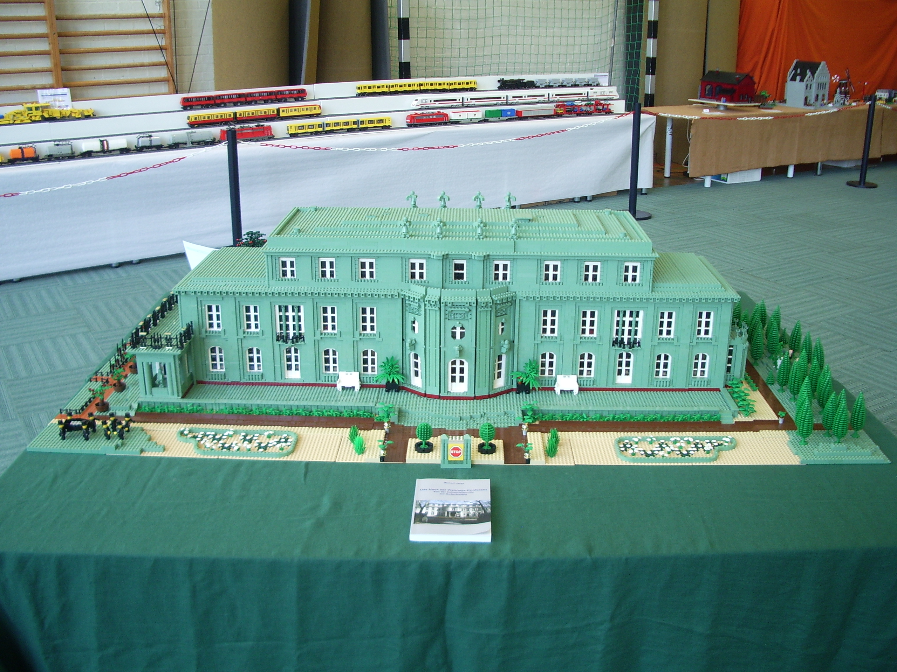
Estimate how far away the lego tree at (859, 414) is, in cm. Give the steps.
Opposite edges: (861, 392), (856, 437)
Real size ≈ 9.8 cm
Size in pixels = √((861 - 856)² + (437 - 392)²) = 45 px
Focal length ≈ 910 px
Depth = focal length · real size / size in pixels = 910 · 9.8 / 45 = 198.2 cm
